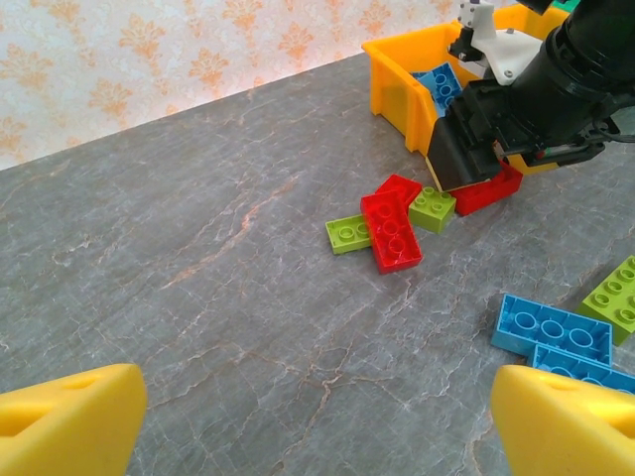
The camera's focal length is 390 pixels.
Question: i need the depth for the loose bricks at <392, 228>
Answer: Roughly 0.320 metres.

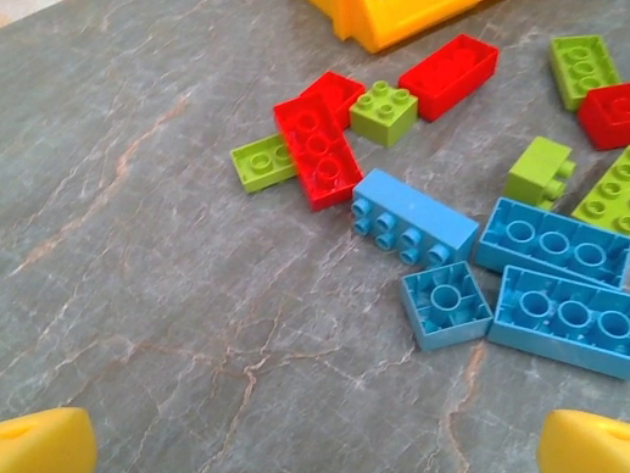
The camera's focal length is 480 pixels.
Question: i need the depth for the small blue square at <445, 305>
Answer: Roughly 0.226 metres.

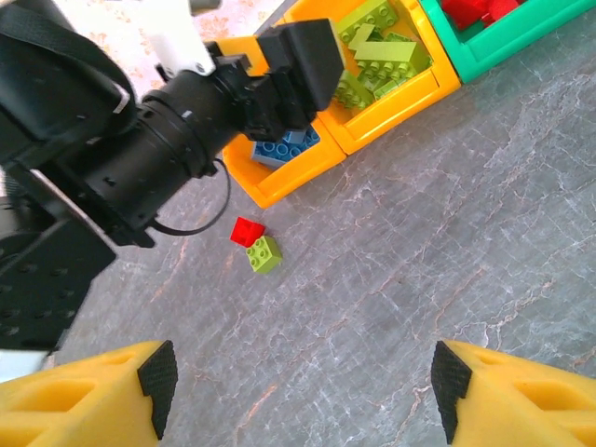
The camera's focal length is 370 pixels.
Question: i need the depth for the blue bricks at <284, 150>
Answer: Roughly 0.410 metres.

